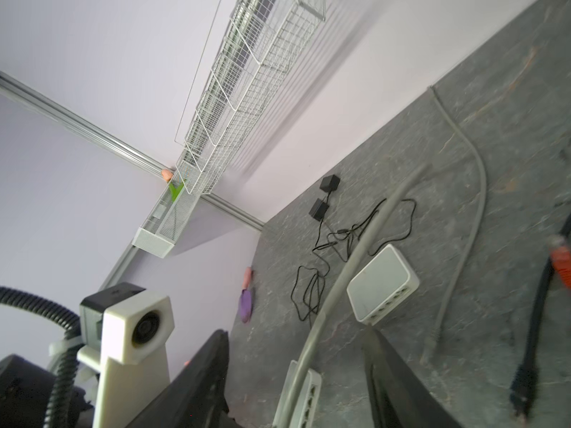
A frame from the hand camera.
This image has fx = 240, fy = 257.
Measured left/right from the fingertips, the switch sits 13 centimeters to the right.
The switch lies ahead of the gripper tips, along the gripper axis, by 20 centimeters.
